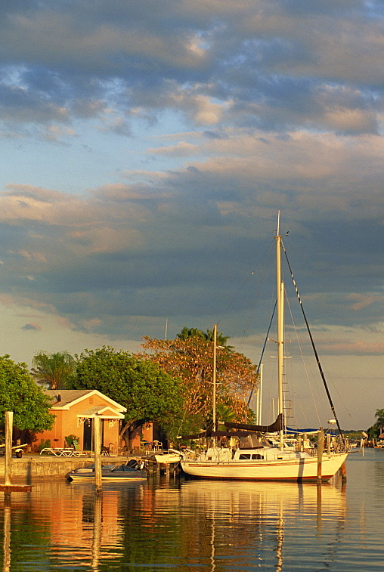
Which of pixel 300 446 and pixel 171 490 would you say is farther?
pixel 300 446

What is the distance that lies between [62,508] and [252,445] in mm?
31479

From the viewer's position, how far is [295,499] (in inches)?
2073

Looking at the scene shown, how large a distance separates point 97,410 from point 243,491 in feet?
64.8

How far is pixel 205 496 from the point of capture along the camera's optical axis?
53.3 meters

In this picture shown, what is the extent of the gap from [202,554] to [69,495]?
24433mm

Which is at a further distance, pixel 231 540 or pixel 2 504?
pixel 2 504

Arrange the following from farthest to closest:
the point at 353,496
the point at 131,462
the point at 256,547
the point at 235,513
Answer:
the point at 131,462 → the point at 353,496 → the point at 235,513 → the point at 256,547

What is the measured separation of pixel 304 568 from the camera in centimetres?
2500

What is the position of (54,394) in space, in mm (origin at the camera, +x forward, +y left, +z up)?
(78675, 12040, -9500)

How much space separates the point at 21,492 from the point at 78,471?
1112 centimetres

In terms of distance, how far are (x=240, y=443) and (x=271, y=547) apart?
43.0 m

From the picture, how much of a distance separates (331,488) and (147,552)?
39.7 meters

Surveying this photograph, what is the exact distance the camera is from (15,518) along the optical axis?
36453mm

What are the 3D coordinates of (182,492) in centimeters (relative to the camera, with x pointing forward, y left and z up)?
(5644, 59, -1302)

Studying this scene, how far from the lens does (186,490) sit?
2312 inches

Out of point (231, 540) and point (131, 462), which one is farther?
point (131, 462)

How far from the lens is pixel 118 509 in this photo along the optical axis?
42.9 meters

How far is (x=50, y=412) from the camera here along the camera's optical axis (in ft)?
249

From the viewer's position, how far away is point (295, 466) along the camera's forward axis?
6729 centimetres

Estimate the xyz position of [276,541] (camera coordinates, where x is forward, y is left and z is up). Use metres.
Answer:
(30.98, -2.92, -8.85)

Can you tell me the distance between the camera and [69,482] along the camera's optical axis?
60.8m

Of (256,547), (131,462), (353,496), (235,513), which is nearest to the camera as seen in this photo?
(256,547)
